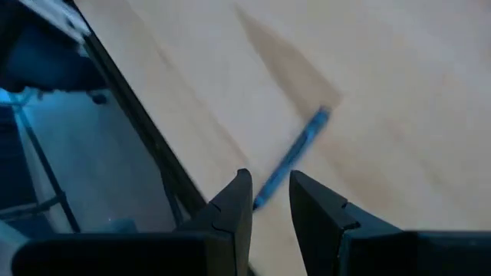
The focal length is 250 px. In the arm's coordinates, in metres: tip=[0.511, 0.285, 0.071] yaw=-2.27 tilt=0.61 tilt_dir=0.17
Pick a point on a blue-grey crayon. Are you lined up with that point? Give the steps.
Blue-grey crayon: pixel (295, 156)
Going straight down, the gripper lands at: (313, 166)
Offset right in the image ≈ -0.010 m
Offset up in the image ≈ 0.007 m
Image right, in the arm's axes = (cos(yaw), sin(yaw)) = (cos(-2.27), sin(-2.27)) = (-0.644, -0.765)
Image up, in the arm's axes = (-sin(yaw), cos(yaw)) = (0.765, -0.644)
Move = offset right × image right + offset up × image up = -0.010 × (-0.644, -0.765) + 0.007 × (0.765, -0.644) = (0.012, 0.003) m
Goal = tip + move = (0.511, 0.285) + (0.012, 0.003) = (0.523, 0.288) m
Length of the move = √(0.012² + 0.003²) = 0.012 m
Lined up (within 0.02 m)? 0.012 < 0.02, so yes
